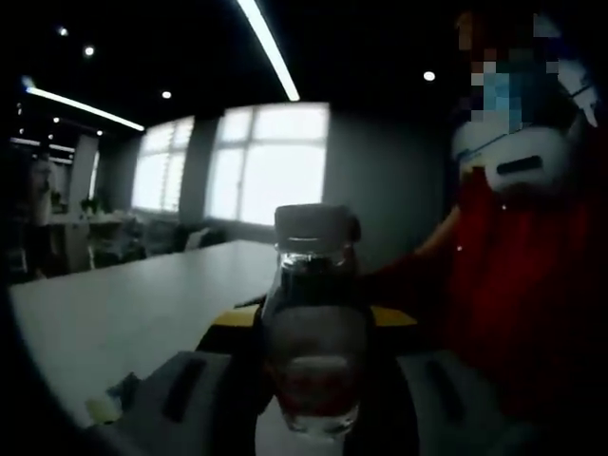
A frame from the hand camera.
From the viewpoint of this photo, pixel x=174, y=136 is 2.88 m away.
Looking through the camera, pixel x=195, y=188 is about 2.81 m away.
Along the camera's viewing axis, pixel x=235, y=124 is 2.70 m out.
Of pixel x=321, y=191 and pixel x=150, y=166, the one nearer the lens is pixel x=321, y=191.
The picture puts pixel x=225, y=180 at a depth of 2.73 m.
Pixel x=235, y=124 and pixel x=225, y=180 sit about 0.90 m from each other.
